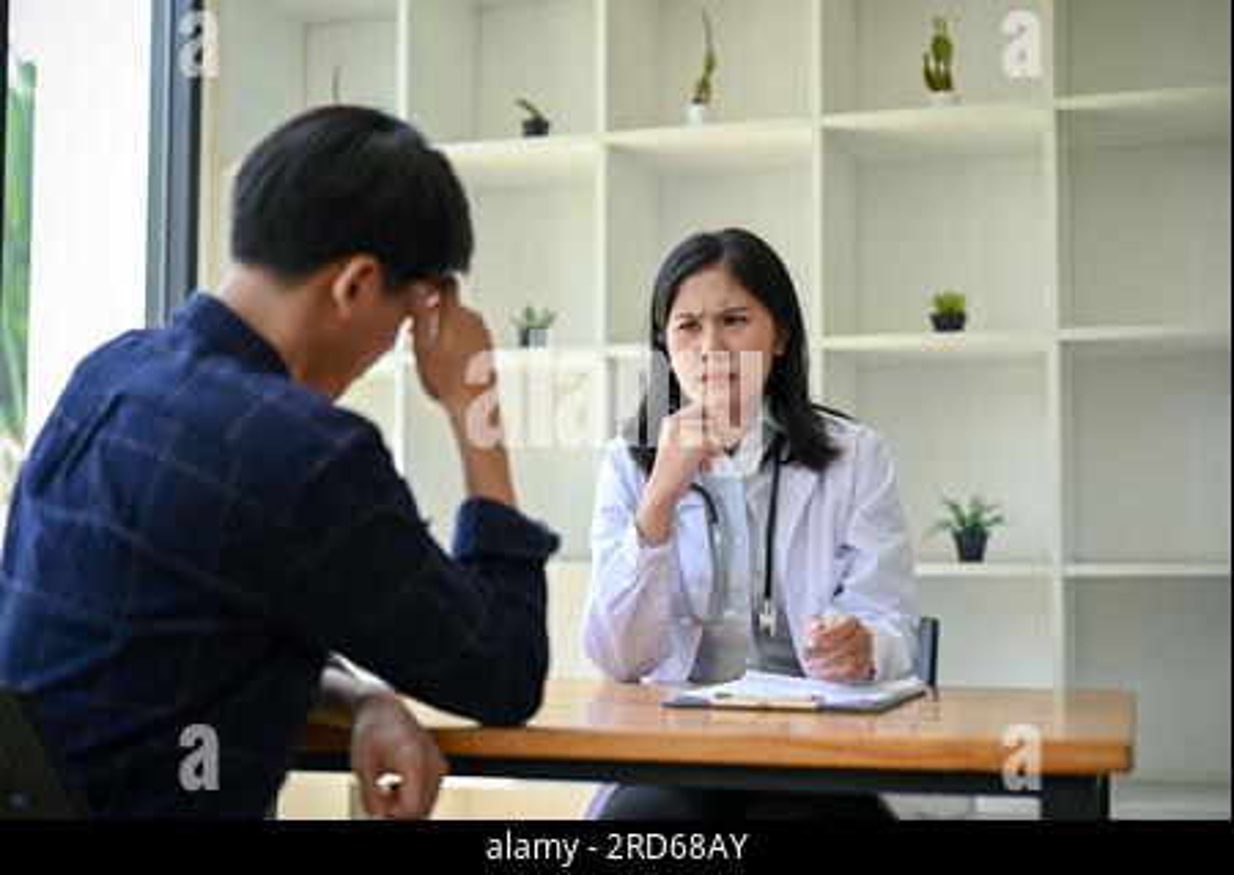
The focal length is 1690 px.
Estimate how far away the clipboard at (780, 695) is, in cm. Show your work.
Edge pixels: (676, 690), (915, 697)
True size ≈ 26.7 cm
Size in the image = √((915 - 676)² + (697 - 690)²) = 239 px
Distance = focal length × true size / size in the image = 1690 × 26.7 / 239 = 188.8 cm
